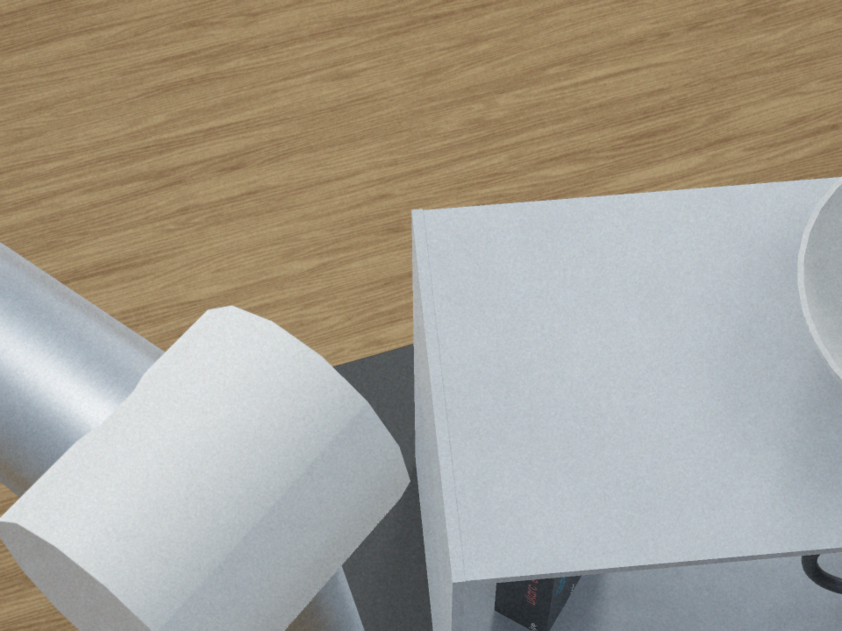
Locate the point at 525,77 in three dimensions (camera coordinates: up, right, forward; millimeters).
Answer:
(319, 140, 2348)

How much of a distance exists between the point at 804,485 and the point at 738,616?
295 millimetres

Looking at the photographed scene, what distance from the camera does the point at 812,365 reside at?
0.886 meters

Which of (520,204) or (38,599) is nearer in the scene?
(520,204)

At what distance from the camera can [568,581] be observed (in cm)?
109.6

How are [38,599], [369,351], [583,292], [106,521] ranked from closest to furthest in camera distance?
1. [106,521]
2. [583,292]
3. [38,599]
4. [369,351]

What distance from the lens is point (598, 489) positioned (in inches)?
33.51

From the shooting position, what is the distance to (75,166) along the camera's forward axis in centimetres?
227.6

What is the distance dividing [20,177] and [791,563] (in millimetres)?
1397

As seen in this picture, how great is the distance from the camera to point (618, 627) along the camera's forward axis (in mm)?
1122

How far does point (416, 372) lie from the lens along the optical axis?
3.467 ft

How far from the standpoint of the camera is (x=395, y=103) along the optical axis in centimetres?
232.6

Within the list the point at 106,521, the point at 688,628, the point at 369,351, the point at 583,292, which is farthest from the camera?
the point at 369,351

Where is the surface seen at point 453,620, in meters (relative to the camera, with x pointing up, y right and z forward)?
(-0.151, 0.016, 0.868)

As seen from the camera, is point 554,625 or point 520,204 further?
point 554,625

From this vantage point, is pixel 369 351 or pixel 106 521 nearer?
pixel 106 521

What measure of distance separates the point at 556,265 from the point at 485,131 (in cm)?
140.0

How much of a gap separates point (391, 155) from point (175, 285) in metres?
0.333

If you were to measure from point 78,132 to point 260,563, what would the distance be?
5.850 feet

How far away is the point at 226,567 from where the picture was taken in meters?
0.588

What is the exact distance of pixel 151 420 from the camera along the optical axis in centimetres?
60.7

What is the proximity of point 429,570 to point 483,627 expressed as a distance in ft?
0.176

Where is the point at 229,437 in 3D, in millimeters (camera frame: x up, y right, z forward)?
(-42, -65, 599)
